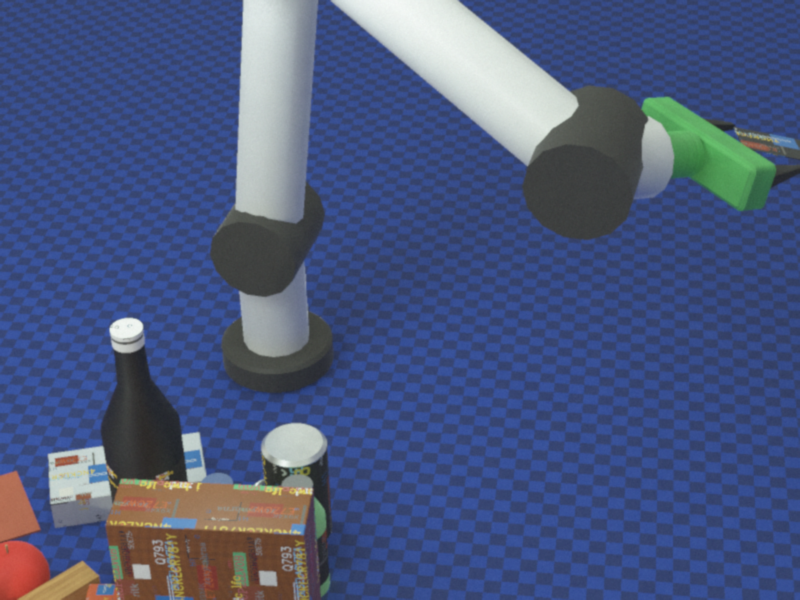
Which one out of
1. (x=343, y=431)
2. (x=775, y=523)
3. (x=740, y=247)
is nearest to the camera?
(x=775, y=523)

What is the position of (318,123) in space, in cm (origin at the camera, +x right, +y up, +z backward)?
(-11.7, 25.4, -247.3)

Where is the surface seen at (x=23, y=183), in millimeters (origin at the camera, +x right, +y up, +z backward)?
(-516, 160, -2359)

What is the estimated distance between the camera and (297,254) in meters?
1.874

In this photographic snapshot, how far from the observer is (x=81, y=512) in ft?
5.895

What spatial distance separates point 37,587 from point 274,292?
0.421 m

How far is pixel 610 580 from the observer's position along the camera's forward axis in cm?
172.3

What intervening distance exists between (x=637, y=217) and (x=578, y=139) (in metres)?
0.778

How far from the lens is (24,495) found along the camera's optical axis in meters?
1.841

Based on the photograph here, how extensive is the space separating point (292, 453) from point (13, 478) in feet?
1.157

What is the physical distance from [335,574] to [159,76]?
1098mm

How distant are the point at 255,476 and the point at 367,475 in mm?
121

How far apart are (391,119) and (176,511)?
1105mm

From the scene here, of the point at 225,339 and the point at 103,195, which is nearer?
the point at 225,339

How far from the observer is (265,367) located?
6.427ft

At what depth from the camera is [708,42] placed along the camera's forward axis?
2.646 metres

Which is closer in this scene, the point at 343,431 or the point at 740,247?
the point at 343,431

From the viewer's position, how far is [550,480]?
1846 mm

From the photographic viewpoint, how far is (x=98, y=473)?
1.818 meters

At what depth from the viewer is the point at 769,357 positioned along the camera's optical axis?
200.9cm

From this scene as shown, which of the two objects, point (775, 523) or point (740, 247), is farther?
point (740, 247)

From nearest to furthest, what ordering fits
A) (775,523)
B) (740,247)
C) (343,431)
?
(775,523)
(343,431)
(740,247)

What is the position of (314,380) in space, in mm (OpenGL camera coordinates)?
(-99, -93, -1983)
